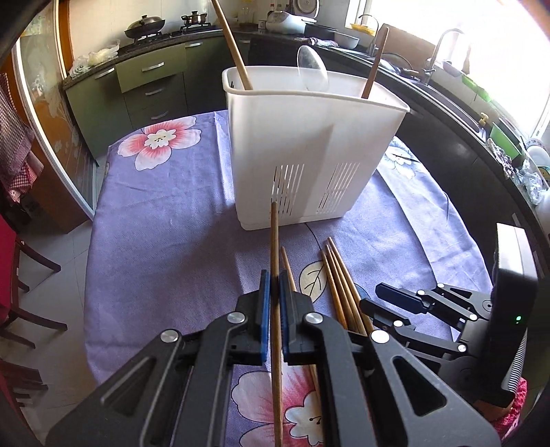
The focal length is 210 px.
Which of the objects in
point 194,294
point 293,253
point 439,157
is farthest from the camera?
point 439,157

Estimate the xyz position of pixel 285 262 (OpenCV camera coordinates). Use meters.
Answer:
(0.013, 0.038, 0.217)

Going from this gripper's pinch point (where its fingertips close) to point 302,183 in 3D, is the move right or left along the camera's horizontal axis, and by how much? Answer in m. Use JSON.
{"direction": "right", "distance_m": 0.026}

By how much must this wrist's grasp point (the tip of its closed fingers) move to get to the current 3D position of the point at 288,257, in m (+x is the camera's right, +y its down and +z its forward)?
(0.017, -0.001, 0.093)

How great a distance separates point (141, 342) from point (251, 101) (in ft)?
0.739

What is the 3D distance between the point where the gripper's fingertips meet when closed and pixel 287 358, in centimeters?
6.6

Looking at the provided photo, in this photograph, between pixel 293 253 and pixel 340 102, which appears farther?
pixel 293 253

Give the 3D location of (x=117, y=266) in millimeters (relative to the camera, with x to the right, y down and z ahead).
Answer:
(-181, 48, 193)

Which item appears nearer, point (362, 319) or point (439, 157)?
point (362, 319)

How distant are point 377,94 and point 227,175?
0.694 feet

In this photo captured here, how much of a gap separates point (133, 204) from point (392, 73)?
961 mm

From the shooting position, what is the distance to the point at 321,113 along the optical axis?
0.122 metres

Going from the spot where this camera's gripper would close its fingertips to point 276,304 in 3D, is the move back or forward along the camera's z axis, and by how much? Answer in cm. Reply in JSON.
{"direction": "back", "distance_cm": 2.0}

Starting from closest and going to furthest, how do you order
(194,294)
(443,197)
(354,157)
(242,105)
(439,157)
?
(242,105) → (354,157) → (194,294) → (443,197) → (439,157)

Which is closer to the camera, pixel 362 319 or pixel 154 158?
pixel 362 319

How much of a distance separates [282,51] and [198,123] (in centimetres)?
93.8

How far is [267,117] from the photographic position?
0.385ft

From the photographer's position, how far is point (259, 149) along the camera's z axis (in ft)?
0.460

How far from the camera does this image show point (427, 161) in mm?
605

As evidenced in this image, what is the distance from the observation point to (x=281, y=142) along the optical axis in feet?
0.453

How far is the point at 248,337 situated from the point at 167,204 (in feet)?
0.740

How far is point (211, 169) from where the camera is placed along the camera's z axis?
0.286m

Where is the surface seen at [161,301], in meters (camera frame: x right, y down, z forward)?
(-0.113, 0.076, 0.182)

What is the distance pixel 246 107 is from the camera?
10.9 centimetres

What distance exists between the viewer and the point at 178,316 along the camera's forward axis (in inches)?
6.95

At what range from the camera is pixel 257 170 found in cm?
15.8

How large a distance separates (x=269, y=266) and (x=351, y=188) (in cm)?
11.7
